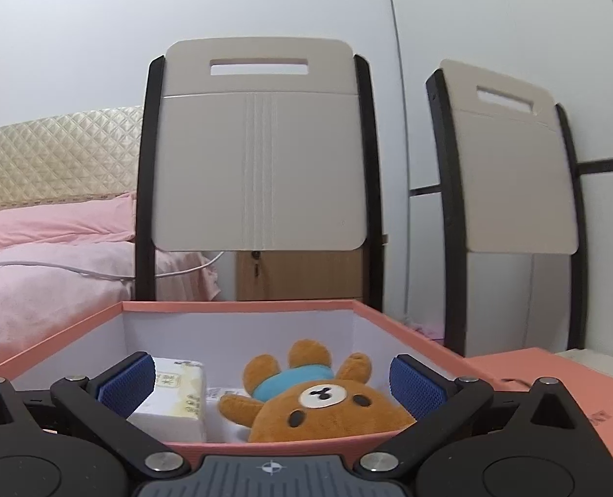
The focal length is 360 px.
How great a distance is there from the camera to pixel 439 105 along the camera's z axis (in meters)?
0.533

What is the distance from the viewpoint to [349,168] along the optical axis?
1.655 feet

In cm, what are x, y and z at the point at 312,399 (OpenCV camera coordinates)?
(0.5, 10.8, 24.7)

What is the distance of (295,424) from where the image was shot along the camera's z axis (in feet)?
0.746

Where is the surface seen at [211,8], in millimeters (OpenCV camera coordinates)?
(-376, -1036, 1278)

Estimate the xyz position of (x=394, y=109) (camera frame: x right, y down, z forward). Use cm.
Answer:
(37.4, -58.2, 142.8)

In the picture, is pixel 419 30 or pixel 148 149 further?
pixel 419 30

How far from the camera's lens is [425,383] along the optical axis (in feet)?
0.364

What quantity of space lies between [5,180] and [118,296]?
1138 millimetres

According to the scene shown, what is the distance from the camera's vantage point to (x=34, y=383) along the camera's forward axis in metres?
0.193

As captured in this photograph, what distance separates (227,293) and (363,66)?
792mm

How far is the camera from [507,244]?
0.532m

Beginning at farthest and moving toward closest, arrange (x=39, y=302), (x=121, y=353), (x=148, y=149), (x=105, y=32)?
1. (x=105, y=32)
2. (x=148, y=149)
3. (x=121, y=353)
4. (x=39, y=302)

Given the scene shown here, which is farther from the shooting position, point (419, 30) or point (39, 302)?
point (419, 30)

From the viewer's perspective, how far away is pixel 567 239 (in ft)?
1.839

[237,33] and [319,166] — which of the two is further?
[237,33]

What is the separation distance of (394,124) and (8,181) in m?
1.566

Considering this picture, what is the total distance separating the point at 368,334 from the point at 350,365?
0.080 m

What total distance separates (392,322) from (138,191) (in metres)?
0.370

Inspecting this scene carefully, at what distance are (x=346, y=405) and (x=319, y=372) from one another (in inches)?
4.26

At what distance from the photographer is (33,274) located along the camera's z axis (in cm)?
29.3

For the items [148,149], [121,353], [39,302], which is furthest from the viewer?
[148,149]

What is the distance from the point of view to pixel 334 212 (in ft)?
1.636
